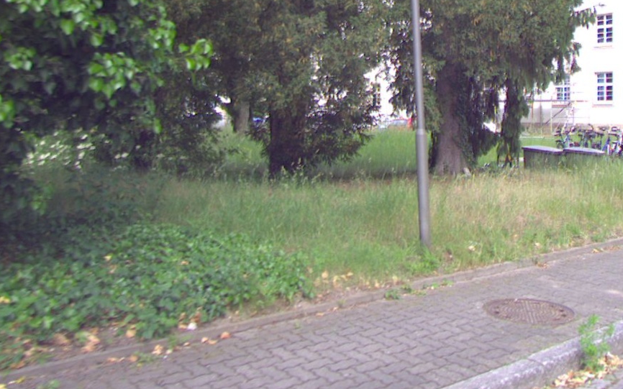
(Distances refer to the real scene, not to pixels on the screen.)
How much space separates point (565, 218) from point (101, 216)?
18.2 ft

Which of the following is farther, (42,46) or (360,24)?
(360,24)

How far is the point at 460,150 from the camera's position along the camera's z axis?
1486cm

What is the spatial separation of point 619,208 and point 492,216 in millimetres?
2422

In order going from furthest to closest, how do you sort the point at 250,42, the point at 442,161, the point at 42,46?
1. the point at 442,161
2. the point at 250,42
3. the point at 42,46

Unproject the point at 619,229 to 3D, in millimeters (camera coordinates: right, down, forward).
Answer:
(3786, 412, 8688)

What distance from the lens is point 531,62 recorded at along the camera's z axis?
12.5m

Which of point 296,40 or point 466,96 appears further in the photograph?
point 466,96

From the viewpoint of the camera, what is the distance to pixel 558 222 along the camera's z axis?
8.52 m

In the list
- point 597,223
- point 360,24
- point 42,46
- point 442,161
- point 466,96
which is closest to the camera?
point 42,46

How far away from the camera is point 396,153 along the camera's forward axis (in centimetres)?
1998

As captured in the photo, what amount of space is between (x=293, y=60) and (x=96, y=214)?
4.58 metres

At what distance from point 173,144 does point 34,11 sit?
11562mm

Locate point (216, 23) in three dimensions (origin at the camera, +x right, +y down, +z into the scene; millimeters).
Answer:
(-1560, -2717, 11629)

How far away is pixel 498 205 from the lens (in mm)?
8677

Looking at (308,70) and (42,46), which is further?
(308,70)

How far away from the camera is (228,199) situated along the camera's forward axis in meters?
8.10

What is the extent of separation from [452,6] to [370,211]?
4.77 metres

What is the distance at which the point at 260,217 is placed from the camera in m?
7.54

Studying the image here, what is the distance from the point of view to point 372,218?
7.65m

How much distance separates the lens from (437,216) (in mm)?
7648

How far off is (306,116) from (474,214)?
6.35 metres

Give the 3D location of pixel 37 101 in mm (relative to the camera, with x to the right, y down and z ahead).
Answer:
(-1732, -577, 4570)
